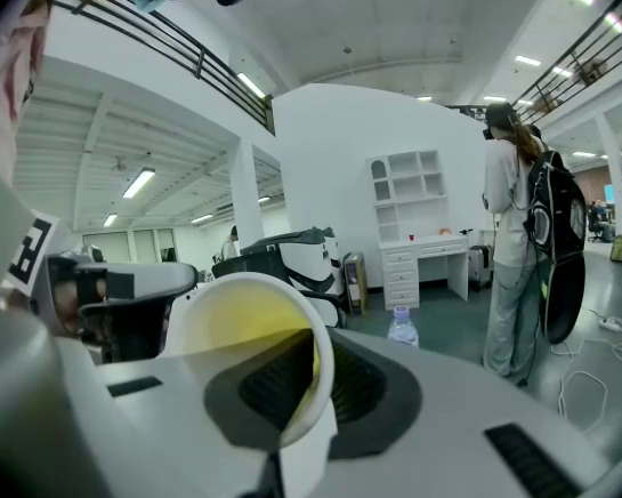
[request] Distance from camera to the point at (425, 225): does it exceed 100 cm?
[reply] yes
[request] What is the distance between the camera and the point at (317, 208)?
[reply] 247 cm
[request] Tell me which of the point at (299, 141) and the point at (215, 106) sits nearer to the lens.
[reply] the point at (215, 106)
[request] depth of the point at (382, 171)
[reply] 199 cm
